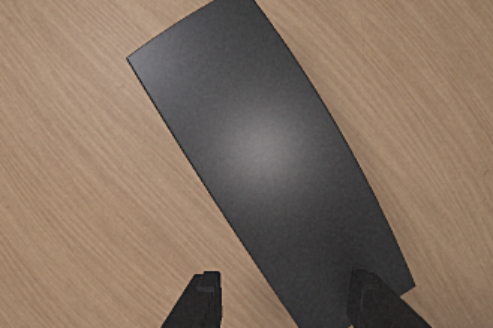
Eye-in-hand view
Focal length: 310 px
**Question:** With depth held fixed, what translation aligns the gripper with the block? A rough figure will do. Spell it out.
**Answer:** one centimetre left and five centimetres up

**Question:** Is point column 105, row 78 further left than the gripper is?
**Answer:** yes

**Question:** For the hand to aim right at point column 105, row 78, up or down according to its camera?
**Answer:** up

